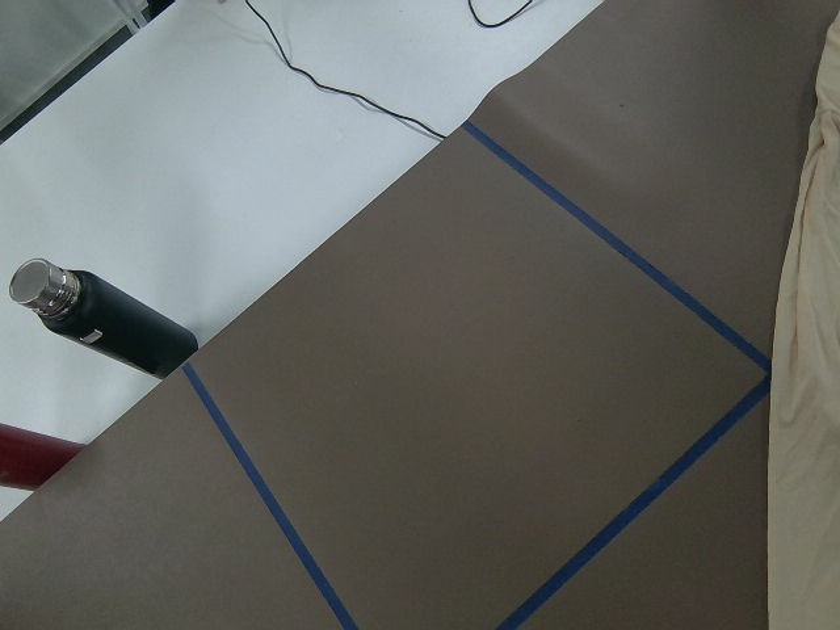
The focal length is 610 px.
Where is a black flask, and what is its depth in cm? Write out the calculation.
Location: (76, 305)
Endpoints: (88, 345), (116, 289)
Span in the image = sqrt((116 - 88)^2 + (345 - 289)^2) = 63 px
Real span: about 6.6 cm
Distance from the camera = focal length * real span / span in the image = 610 * 6.6 / 63 = 63.9 cm
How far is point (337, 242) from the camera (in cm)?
66.1
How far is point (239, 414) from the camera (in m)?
0.614
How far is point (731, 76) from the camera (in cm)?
61.4
